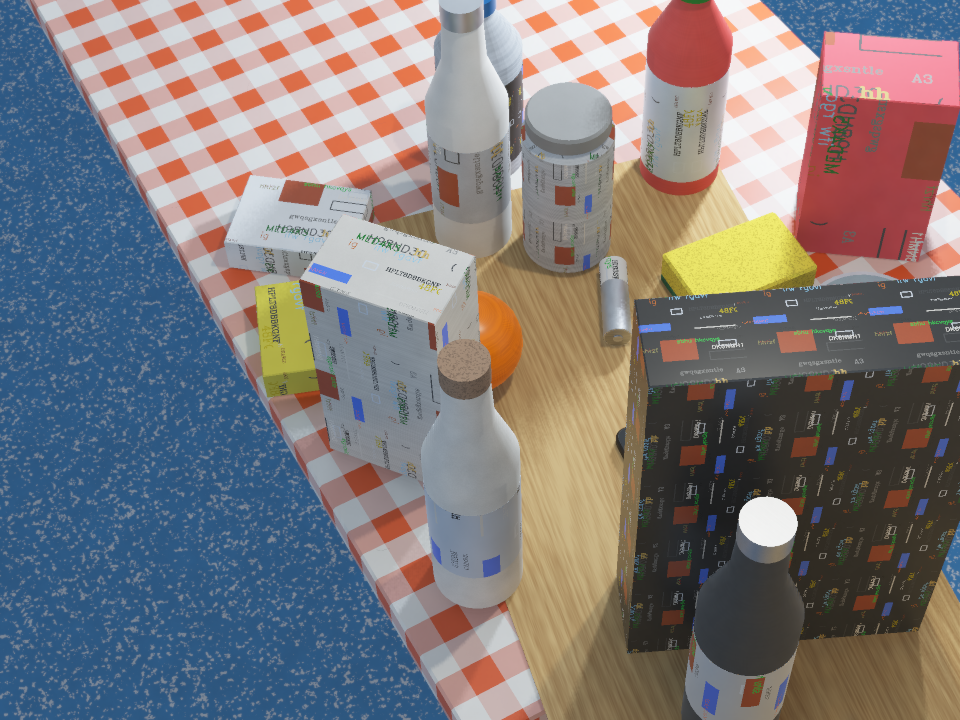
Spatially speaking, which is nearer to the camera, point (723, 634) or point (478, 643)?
point (723, 634)

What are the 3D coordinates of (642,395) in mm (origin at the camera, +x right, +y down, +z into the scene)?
(85, 19, 861)

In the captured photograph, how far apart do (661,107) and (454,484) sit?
1.312ft

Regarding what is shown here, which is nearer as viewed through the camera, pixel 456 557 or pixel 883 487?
pixel 883 487

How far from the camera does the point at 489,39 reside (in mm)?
1217

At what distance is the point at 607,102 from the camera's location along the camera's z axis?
1165mm

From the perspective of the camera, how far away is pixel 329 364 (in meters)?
1.080

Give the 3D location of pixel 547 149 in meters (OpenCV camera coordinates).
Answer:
(0.047, -0.147, 1.154)

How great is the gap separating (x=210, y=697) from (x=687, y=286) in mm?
1090

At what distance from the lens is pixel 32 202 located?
8.465ft

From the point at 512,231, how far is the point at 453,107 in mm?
160

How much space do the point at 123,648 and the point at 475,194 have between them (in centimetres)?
111.3

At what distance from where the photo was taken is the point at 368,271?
3.349 feet

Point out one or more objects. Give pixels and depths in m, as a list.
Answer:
- battery [615, 301]: 1.212 m
- box [876, 144]: 1.164 m

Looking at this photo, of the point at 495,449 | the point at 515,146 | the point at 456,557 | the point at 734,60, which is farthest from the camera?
the point at 734,60

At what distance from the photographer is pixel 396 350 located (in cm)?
103.3

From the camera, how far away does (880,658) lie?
1.055 m

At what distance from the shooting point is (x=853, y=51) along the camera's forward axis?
116.1 centimetres
